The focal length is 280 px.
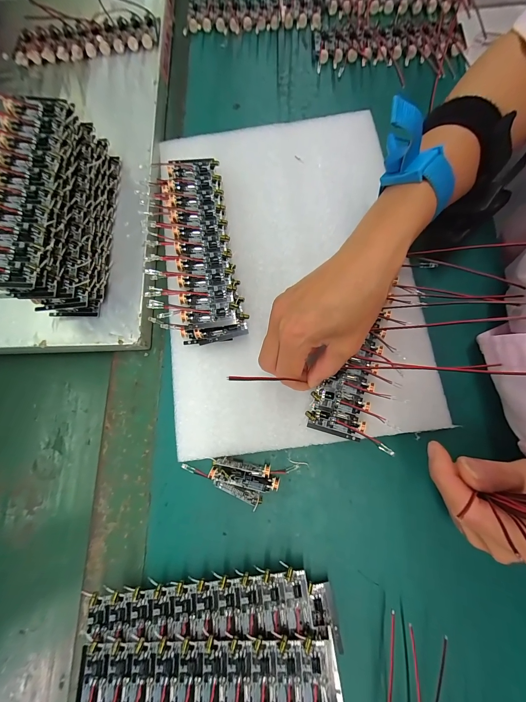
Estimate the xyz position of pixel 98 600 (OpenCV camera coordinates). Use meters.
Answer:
(-0.119, 0.181, 0.203)

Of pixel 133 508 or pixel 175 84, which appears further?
pixel 175 84

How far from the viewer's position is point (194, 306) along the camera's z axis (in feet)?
0.768

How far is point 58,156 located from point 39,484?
273 mm

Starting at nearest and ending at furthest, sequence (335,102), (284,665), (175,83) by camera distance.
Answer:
1. (284,665)
2. (335,102)
3. (175,83)

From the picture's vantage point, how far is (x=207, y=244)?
250 mm

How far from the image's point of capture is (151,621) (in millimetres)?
194

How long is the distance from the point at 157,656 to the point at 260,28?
0.606 meters

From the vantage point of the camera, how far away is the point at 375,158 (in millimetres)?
284

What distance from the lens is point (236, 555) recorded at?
20.9cm

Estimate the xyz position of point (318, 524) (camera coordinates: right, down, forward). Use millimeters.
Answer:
(43, 135, 216)

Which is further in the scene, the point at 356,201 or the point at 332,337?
the point at 356,201

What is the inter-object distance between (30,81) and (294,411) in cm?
46.4

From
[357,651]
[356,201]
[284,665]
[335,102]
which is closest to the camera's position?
[284,665]

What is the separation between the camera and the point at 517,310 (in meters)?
0.219

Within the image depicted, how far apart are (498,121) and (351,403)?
0.668 ft

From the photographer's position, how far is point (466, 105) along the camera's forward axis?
0.609 feet

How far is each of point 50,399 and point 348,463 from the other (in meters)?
0.278

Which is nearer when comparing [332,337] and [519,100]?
[332,337]

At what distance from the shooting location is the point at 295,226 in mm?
272

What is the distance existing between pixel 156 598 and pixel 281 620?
0.090 m

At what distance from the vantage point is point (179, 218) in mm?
256

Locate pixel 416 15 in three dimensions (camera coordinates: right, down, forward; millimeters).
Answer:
(176, -383, 336)
